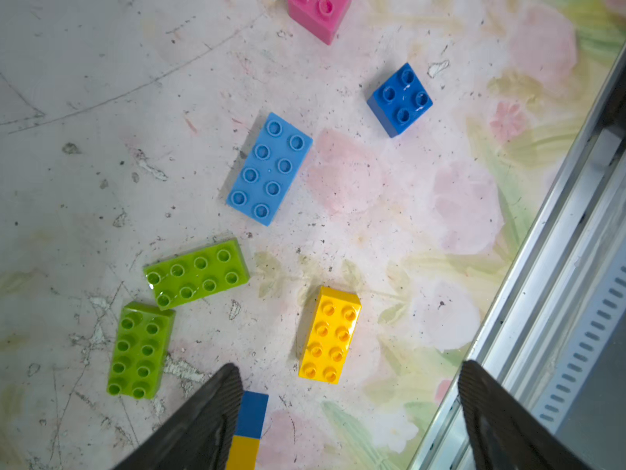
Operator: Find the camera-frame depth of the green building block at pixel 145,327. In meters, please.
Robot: 0.185 meters
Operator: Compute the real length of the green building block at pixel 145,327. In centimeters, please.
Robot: 6.4 centimeters
